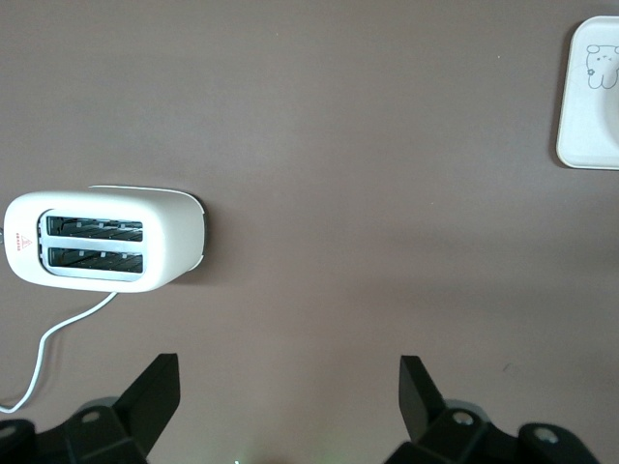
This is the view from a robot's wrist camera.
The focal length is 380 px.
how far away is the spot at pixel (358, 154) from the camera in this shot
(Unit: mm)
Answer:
approximately 605 millimeters
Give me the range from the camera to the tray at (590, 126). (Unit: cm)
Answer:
approximately 58.0 centimeters
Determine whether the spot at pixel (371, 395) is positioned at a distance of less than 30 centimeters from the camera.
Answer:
no
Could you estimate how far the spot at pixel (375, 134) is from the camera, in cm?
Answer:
approximately 59.9 centimeters
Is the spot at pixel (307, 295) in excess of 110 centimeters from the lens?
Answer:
no
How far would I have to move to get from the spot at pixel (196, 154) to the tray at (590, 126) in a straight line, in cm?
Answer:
approximately 62.6 centimeters
